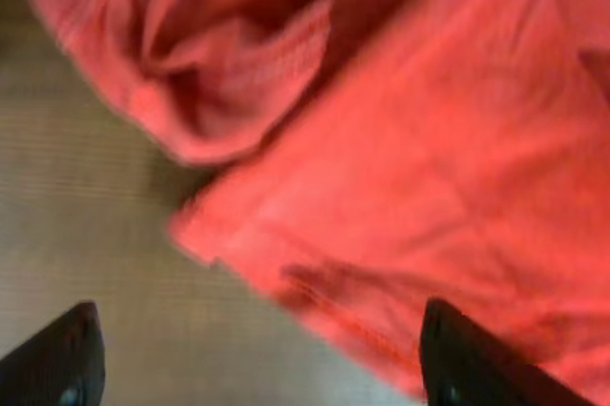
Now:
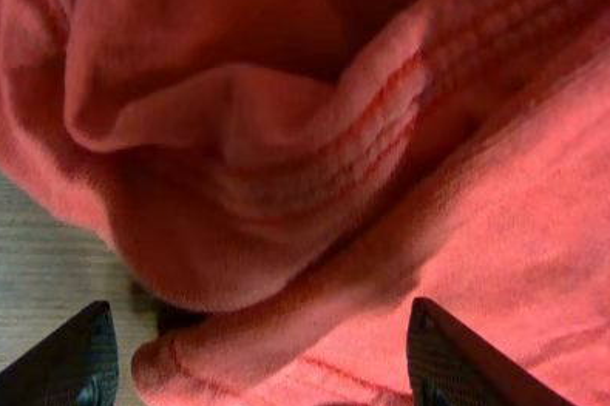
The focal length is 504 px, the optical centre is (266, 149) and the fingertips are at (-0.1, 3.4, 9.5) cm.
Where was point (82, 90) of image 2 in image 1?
[153, 38]
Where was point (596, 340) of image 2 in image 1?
[467, 224]
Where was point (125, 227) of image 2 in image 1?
[172, 115]
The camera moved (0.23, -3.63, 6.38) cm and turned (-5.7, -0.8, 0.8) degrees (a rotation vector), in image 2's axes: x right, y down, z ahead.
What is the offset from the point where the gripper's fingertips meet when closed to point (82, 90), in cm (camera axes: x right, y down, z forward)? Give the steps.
Match in image 1: (153, 38)
Lens distortion: small
Corrected for the turn = (153, 38) rotated by (5.7, 0.8, -0.8) degrees = (155, -14)
Parallax in y = -14 - 90 = -104 px
Pixels from centre = -14 - 149 = -163 px
Depth = (focal length × move down - pixels from centre × move ahead) / parallax = (504 × (-3.63) - (-163) × 6.38) / (-104) = (-1829.52 - (-1039.94)) / (-104) = -789.58 / (-104) = 7.6 cm
Right of the camera = (x - centre x) × depth / focal length = (82 - 266) × 7.6 / 504 = -2.8 cm
Down from the camera = (y - centre y) × depth / focal length = (90 - 149) × 7.6 / 504 = -0.9 cm
Offset = (right, down, depth) - fingertips = (-2.8, -0.9, 7.6) - (-0.1, 3.4, 9.5) = (-2.7, -4.3, -1.9) cm
Between the fingers? no
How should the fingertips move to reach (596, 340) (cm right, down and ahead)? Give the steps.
Match in image 1: (467, 224)
Lens distortion: small
Corrected for the turn = (467, 224) rotated by (5.7, 0.8, -0.8) degrees = (474, 171)
Parallax in y = 171 - 340 = -169 px
Pixels from centre = 171 - 149 = 22 px
Depth = (focal length × move down - pixels from centre × move ahead) / parallax = (504 × (-3.63) - 22 × 6.38) / (-169) = (-1829.52 - 140.36) / (-169) = -1969.88 / (-169) = 11.7 cm
Right of the camera ≈ 7.8 cm
Down from the camera ≈ 4.5 cm
Offset = (right, down, depth) - fingertips = (7.8, 4.5, 11.7) - (-0.1, 3.4, 9.5) = (7.9, 1.1, 2.2) cm
Between the fingers? no
